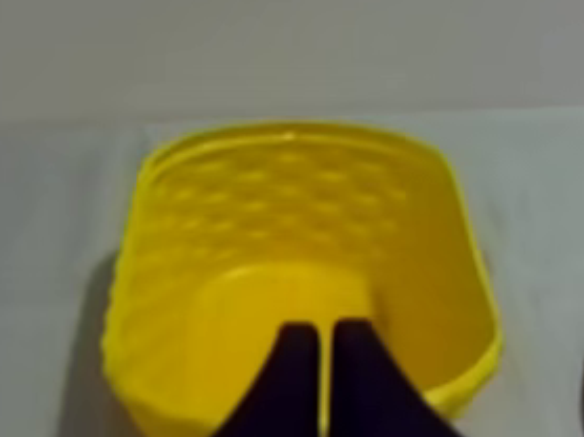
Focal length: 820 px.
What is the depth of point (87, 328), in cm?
52.7
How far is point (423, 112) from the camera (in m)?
0.738
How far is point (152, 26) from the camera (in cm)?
67.5
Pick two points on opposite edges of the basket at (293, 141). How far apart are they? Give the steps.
Real size ≈ 19.9 cm
Opposite edges: (105, 312), (478, 249)
Apparent size = √((478 - 105)² + (312 - 249)²) = 378 px
